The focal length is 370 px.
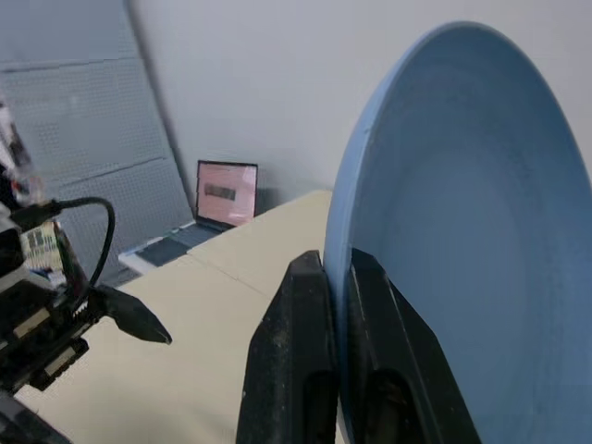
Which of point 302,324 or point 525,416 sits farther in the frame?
point 525,416

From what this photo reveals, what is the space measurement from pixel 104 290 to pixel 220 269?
40.9 centimetres

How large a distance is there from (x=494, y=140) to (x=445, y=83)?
4.7 centimetres

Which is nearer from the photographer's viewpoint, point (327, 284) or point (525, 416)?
point (327, 284)

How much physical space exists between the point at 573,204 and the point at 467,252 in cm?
7.2

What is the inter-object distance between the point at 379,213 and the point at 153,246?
36.45 inches

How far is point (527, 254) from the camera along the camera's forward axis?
0.176m

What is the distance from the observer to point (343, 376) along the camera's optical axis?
0.232 ft

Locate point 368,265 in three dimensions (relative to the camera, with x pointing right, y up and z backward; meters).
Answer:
(0.016, -0.009, -0.078)

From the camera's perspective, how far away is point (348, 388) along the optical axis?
6.9cm

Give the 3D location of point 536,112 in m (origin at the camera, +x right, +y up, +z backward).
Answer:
(0.112, 0.050, -0.165)

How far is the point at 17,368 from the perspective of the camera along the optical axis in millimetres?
197

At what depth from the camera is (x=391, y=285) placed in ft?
0.246

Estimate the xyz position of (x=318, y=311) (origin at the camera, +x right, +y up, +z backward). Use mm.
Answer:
(5, -16, -67)

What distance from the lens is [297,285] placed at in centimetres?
7.3

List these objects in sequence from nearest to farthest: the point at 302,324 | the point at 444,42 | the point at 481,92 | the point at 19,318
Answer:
the point at 302,324, the point at 444,42, the point at 481,92, the point at 19,318

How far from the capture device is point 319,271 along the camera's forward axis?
7.7cm

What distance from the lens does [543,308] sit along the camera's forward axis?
17.6 cm

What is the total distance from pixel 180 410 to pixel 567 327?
1.141ft

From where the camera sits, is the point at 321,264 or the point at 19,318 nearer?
the point at 321,264

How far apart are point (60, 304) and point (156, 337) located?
2.31 inches

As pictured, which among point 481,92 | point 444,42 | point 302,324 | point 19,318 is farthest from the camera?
point 19,318

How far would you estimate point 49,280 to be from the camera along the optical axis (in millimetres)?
212
